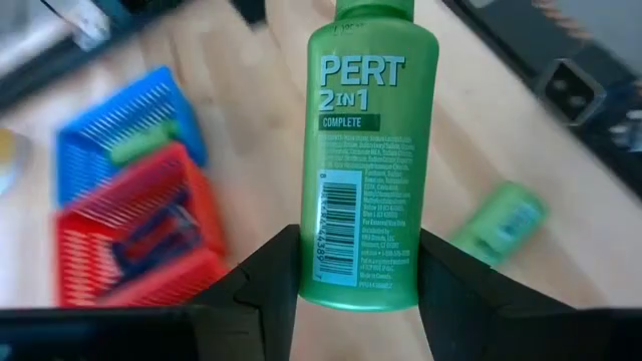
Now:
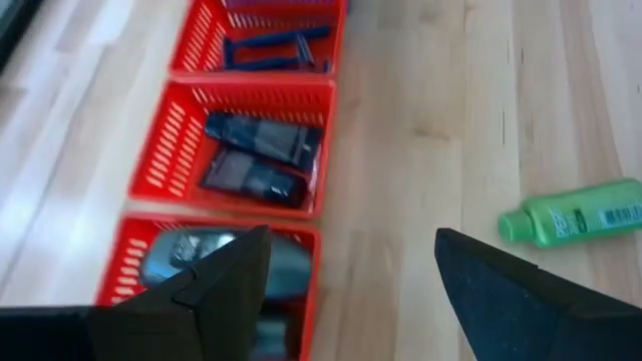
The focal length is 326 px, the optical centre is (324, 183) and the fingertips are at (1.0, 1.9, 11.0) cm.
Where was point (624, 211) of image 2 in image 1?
[516, 217]
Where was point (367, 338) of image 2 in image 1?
out of view
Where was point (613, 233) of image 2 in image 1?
[520, 240]
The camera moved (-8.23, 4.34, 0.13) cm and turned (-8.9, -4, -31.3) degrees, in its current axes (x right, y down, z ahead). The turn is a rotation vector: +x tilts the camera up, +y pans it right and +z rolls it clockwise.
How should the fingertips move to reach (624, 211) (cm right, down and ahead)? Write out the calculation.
Match in image 1: (516, 217)
Lens distortion: small
Corrected for the turn = (516, 217) rotated by (8.9, 4, 31.3) degrees = (507, 271)
Shift in x = 507 - 624 = -117 px
Pixels from centre = 507 - 324 = 183 px
Depth = (focal length * move right - pixels from centre * move ahead) / shift = (326 * (-8.23) - 183 * 0.13) / (-117) = (-2682.98 - 23.79) / (-117) = -2706.77 / (-117) = 23.1 cm
Right of the camera: about 21.6 cm
Down from the camera: about 2.0 cm
From the fingertips = (right, down, depth) - fingertips = (21.6, 2.0, 23.1) - (1.0, 1.9, 11.0) = (20.6, 0.1, 12.1) cm
Would the fingertips close on that exact spot? no
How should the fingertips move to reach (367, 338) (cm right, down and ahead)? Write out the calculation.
Match in image 1: out of view, so can't triangulate
Depth: about 24.6 cm
Right of the camera = (x - centre x) * depth / focal length = (367 - 324) * 24.6 / 326 = 3.2 cm
Down from the camera = (y - centre y) * depth / focal length = (338 - 183) * 24.6 / 326 = 11.7 cm
From the fingertips = (right, down, depth) - fingertips = (3.2, 11.7, 24.6) - (1.0, 1.9, 11.0) = (2.2, 9.8, 13.6) cm
Would the fingertips close on that exact spot? no
